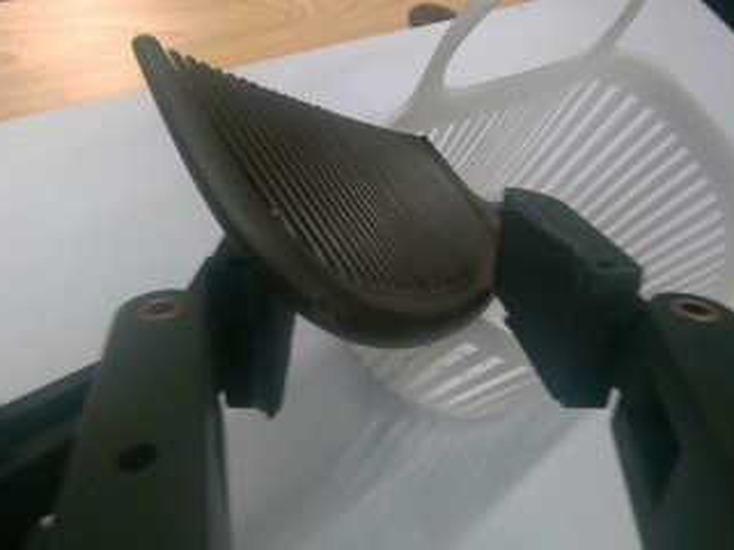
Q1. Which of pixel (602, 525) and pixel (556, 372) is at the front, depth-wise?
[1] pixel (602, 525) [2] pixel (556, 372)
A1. [2] pixel (556, 372)

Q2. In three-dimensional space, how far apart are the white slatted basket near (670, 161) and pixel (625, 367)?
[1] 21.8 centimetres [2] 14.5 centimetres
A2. [2] 14.5 centimetres

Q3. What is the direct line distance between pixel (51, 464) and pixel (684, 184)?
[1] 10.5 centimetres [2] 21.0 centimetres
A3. [2] 21.0 centimetres

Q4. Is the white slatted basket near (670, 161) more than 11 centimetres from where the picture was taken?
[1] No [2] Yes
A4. [2] Yes

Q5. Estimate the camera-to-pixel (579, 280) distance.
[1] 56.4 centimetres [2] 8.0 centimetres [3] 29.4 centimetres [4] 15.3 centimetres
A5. [2] 8.0 centimetres

